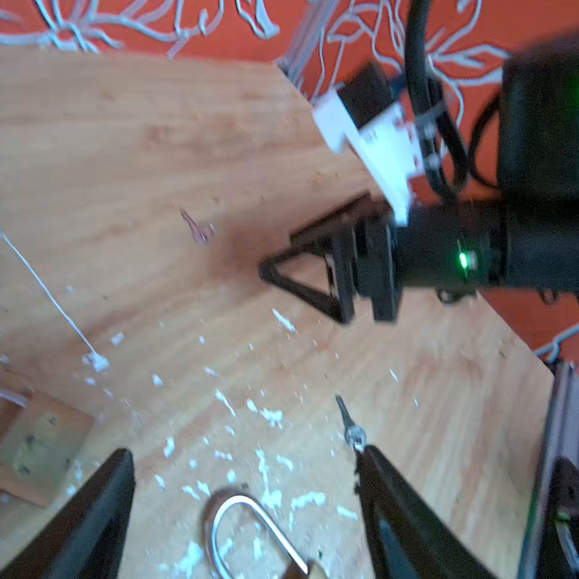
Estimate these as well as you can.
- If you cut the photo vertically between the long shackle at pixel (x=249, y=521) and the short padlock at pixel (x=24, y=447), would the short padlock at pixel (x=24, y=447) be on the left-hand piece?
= yes
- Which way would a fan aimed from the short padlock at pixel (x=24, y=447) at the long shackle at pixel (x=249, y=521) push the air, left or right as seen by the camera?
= right
